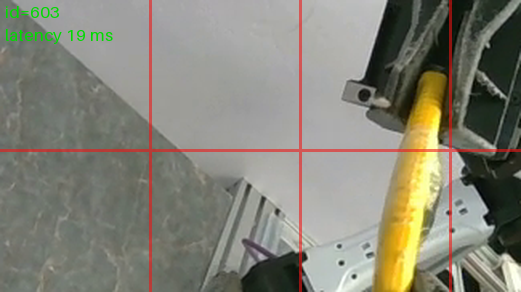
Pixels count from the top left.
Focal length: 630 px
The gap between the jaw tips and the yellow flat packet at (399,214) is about 2.4 cm.
